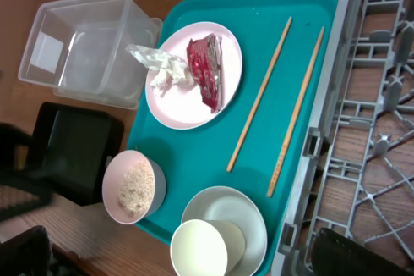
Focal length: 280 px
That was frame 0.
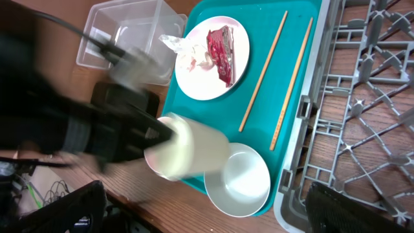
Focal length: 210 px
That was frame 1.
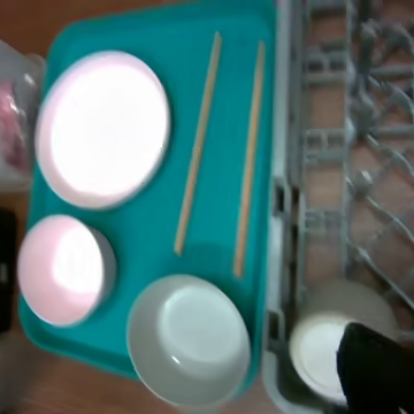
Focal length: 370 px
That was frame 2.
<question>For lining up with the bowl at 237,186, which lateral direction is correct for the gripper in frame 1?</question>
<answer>Right.</answer>
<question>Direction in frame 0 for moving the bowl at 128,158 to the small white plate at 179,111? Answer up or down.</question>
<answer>Up.</answer>
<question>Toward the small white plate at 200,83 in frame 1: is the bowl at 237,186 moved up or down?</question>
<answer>Up.</answer>
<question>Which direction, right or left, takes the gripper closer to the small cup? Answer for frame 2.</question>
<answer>Right.</answer>
